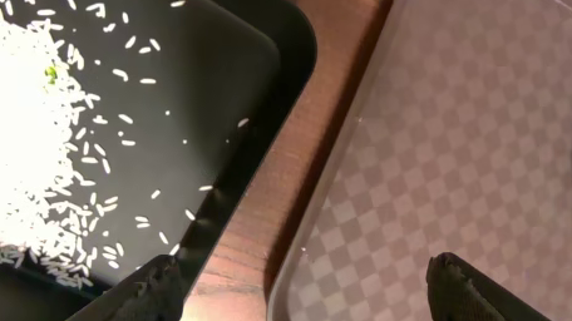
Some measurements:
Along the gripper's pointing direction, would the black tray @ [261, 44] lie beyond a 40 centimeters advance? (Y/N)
N.

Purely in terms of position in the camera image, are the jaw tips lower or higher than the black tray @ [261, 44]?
The jaw tips are lower in the camera image.

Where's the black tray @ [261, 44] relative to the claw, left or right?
I'd say left.

